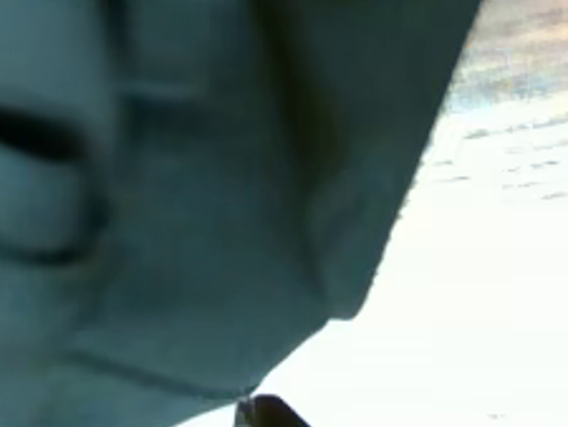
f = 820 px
**Is the spot at (541, 413) less than 20 inches from the camera? Write 1 for yes and 0 for no.**
1

**How long would a straight line from the spot at (493, 77) to the spot at (508, 306) be in inches? Say it as you would aloud.**
Two inches.

**How much distance separates the camera from the spot at (566, 395) in inches? Say it as you would aloud.**
Eight inches.

**i need the depth for the spot at (493, 77)
Answer in inches. Say it as you would aloud.**
Seven inches.

**Is the spot at (480, 122) nearer the camera than the spot at (508, 306), or is it the reverse?**
The spot at (480, 122).

**Please estimate how far the spot at (566, 395) lies from the spot at (213, 418). Answer in inches. Say it as you would aloud.**
Three inches.

**What is the depth value of the spot at (213, 418) in inches? Say it as you would aloud.**
Nine inches.

**What depth does the camera see the spot at (369, 380) at in inches? Say it as you would aloud.**
Eight inches.

